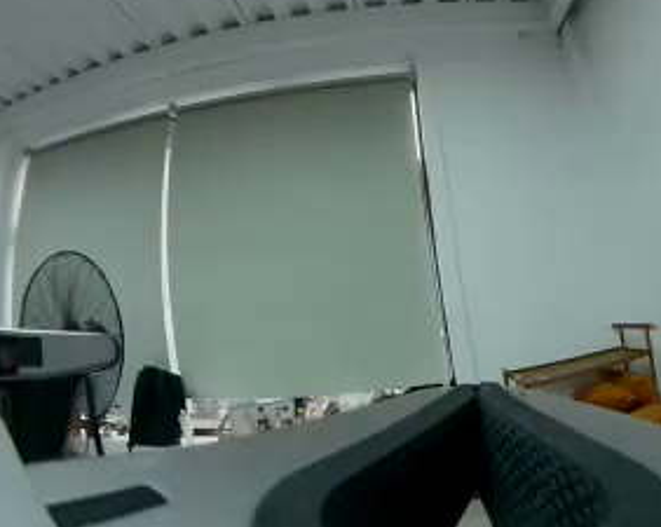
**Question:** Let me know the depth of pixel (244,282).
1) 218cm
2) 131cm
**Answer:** 1

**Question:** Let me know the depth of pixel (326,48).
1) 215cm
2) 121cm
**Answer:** 1

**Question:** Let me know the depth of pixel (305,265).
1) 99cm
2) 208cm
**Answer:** 2

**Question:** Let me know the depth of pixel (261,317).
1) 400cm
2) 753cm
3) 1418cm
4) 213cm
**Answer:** 4

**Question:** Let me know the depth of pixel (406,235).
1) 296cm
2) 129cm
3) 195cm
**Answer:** 3

